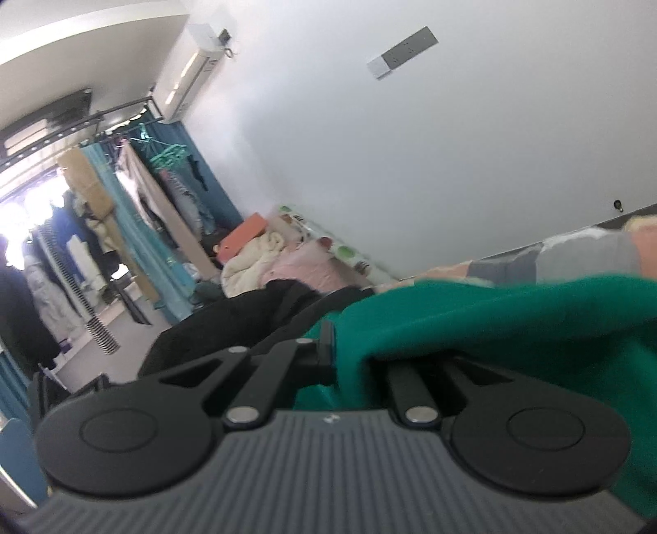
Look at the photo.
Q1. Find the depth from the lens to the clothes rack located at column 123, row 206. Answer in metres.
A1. 1.30

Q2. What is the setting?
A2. Indoor room with hanging clothes

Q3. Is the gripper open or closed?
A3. Partly open

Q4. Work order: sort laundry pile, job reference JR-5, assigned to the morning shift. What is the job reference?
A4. JR-5

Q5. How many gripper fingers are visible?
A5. There are two gripper fingers.

